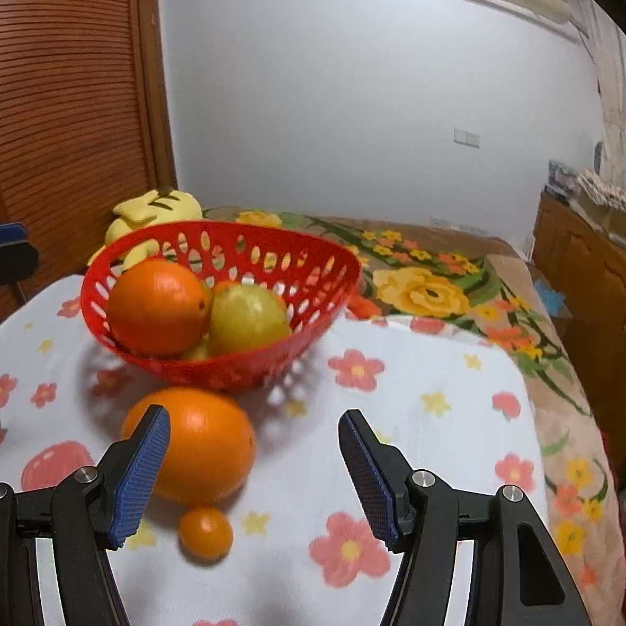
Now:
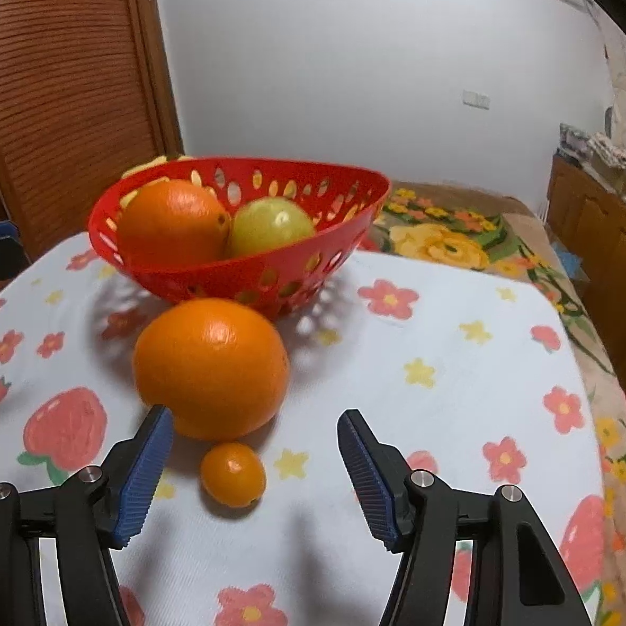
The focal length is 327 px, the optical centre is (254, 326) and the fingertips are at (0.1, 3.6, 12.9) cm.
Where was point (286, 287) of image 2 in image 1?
[256, 373]
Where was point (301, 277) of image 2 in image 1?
[270, 367]
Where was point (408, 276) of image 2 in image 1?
[377, 345]
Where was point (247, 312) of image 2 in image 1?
[219, 401]
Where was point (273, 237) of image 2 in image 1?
[246, 329]
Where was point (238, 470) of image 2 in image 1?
[209, 531]
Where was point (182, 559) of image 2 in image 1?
[163, 596]
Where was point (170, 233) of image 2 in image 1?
[155, 319]
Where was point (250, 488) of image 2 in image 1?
[220, 543]
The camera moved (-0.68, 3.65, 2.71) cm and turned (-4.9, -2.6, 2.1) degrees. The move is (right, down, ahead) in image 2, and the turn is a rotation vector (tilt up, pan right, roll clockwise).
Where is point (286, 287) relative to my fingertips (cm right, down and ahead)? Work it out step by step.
In image 1: (256, 373)
Lens distortion: small
Without the rotation = (256, 373) rotated by (4.9, 2.6, -2.1) degrees = (272, 344)
Parallax in y = 344 - 287 = 57 px
Pixels from centre = 344 - 326 = 18 px
Depth = (focal length * move down - pixels from centre * move ahead) / parallax = (327 * 3.65 - 18 * 2.71) / 57 = (1193.55 - 48.78) / 57 = 1144.77 / 57 = 20.1 cm
Right of the camera = (x - centre x) * depth / focal length = (286 - 254) * 20.1 / 327 = 2.0 cm
Down from the camera = (y - centre y) * depth / focal length = (287 - 326) * 20.1 / 327 = -2.4 cm
From the fingertips = (right, down, depth) - fingertips = (2.0, -2.4, 20.1) - (0.1, 3.6, 12.9) = (1.9, -6.0, 7.2) cm
Would closing now pinch that exact spot? no
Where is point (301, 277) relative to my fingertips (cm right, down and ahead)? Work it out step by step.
In image 1: (270, 367)
Lens distortion: small
Without the rotation = (270, 367) rotated by (4.9, 2.6, -2.1) degrees = (286, 338)
Parallax in y = 338 - 277 = 61 px
Pixels from centre = 338 - 326 = 12 px
Depth = (focal length * move down - pixels from centre * move ahead) / parallax = (327 * 3.65 - 12 * 2.71) / 61 = (1193.55 - 32.52) / 61 = 1161.03 / 61 = 19.0 cm
Right of the camera = (x - centre x) * depth / focal length = (301 - 254) * 19.0 / 327 = 2.7 cm
Down from the camera = (y - centre y) * depth / focal length = (277 - 326) * 19.0 / 327 = -2.8 cm
From the fingertips = (right, down, depth) - fingertips = (2.7, -2.8, 19.0) - (0.1, 3.6, 12.9) = (2.6, -6.4, 6.1) cm
Would closing now pinch that exact spot? no
